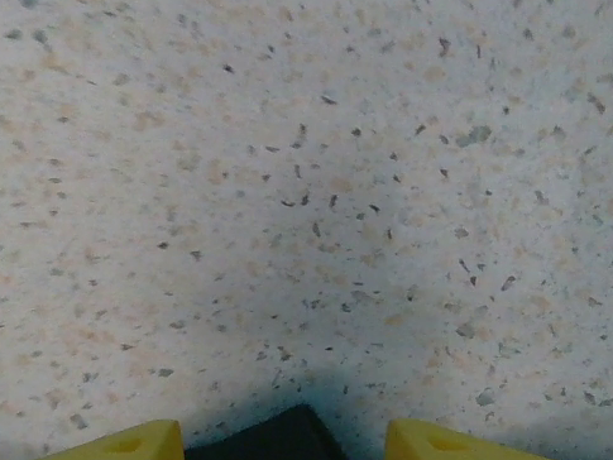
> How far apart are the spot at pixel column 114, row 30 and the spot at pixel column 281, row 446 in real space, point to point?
10.6cm
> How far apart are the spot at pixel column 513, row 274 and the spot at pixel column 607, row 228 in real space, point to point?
2.2cm
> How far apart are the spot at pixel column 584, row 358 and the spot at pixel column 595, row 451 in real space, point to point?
2.3cm
